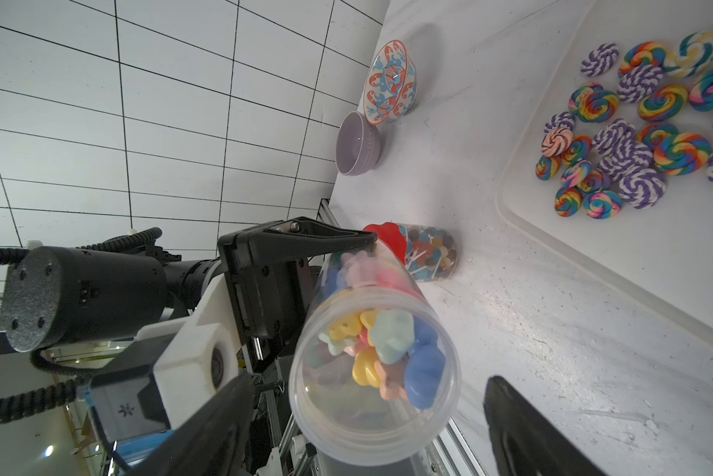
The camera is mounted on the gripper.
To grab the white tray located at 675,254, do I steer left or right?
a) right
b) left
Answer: a
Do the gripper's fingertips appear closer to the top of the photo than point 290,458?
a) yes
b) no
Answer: a
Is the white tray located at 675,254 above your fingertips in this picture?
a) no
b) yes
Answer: b
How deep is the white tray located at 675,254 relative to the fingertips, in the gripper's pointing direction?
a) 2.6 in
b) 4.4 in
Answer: b
